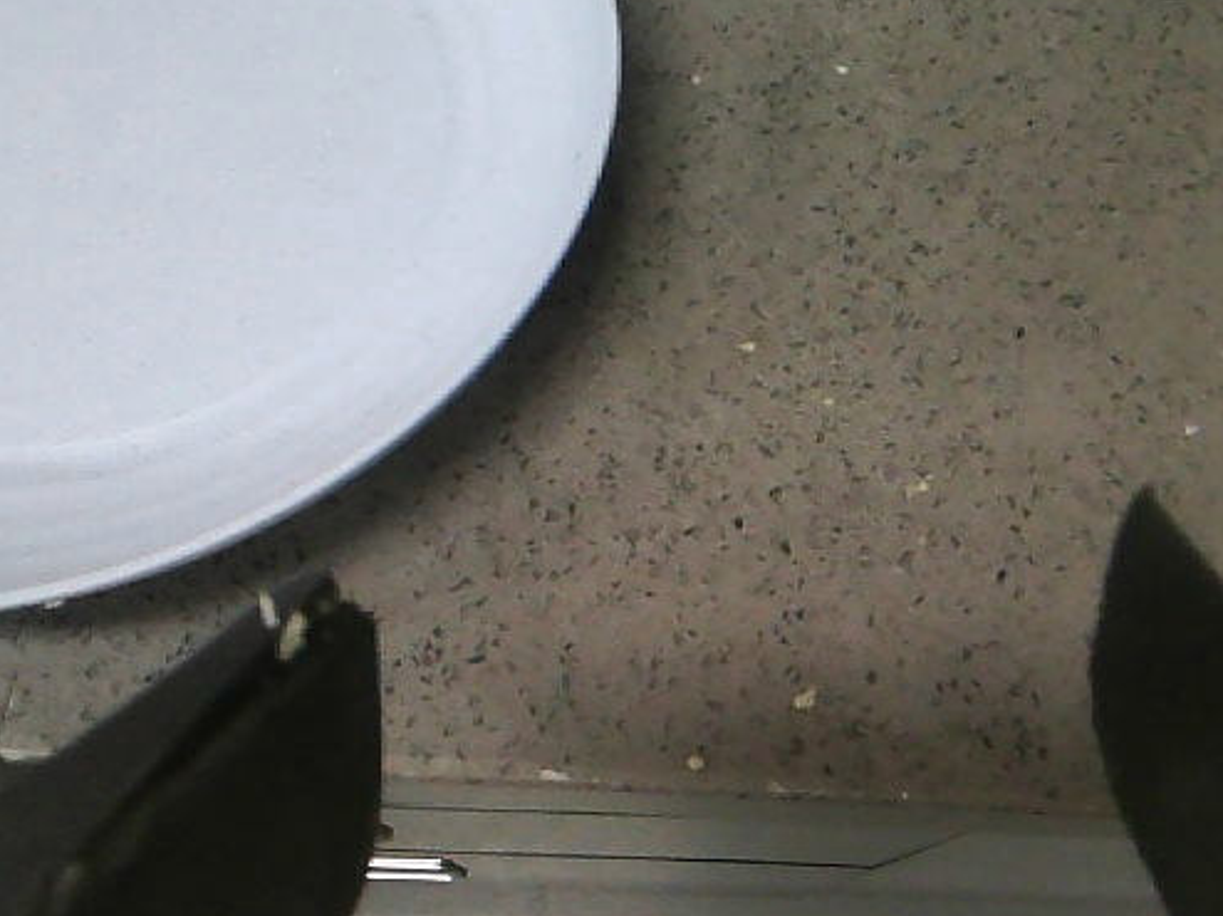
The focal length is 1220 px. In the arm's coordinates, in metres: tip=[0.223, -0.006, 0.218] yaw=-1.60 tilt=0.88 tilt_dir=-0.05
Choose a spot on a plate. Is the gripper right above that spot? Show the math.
Plate: at (268, 13)
Where the gripper would land: (718, 818)
Offset right in the image: about -0.103 m
Offset up in the image: about 0.178 m
Image right, in the arm's axes = (cos(yaw), sin(yaw)) = (cos(-1.60), sin(-1.60)) = (-0.029, -1.000)
Image up, in the arm's axes = (-sin(yaw), cos(yaw)) = (1.000, -0.029)
Move = offset right * image right + offset up * image up = -0.103 * (-0.029, -1.000) + 0.178 * (1.000, -0.029) = (0.181, 0.098) m
Goal = tip + move = (0.223, -0.006) + (0.181, 0.098) = (0.404, 0.092) m
Length of the move = sqrt(0.181^2 + 0.098^2) = 0.206 m
Lined up (within 0.02 m)? 0.206 >= 0.02, so no
